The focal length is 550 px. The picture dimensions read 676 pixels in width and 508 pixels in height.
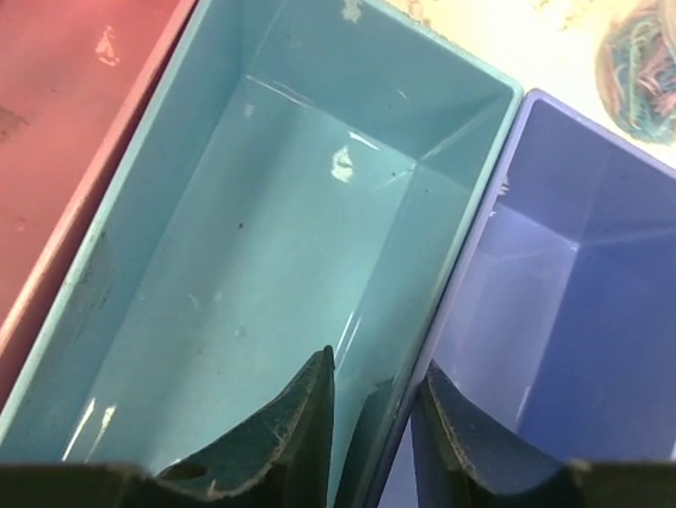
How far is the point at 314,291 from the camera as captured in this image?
7.45 inches

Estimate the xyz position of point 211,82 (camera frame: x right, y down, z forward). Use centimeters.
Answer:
(-3.5, -4.8, 15.9)

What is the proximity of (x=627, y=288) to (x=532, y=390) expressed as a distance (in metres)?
0.050

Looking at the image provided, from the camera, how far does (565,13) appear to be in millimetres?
230

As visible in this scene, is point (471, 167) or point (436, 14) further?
point (436, 14)

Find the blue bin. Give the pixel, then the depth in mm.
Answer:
(282,230), 188 mm

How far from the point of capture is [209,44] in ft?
0.470

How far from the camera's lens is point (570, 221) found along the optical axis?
0.197m

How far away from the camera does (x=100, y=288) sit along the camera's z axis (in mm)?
134

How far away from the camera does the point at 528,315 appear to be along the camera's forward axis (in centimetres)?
20.1

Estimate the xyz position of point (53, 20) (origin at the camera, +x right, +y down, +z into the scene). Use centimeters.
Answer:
(-9.1, -7.4, 18.6)

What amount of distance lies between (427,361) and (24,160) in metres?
0.139

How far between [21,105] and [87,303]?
0.087 m

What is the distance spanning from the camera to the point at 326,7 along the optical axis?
0.151 m

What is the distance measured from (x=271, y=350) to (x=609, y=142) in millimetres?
121

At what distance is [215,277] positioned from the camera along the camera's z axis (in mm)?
182

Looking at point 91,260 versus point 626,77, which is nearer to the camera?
point 91,260

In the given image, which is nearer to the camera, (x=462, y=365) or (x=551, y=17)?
(x=462, y=365)
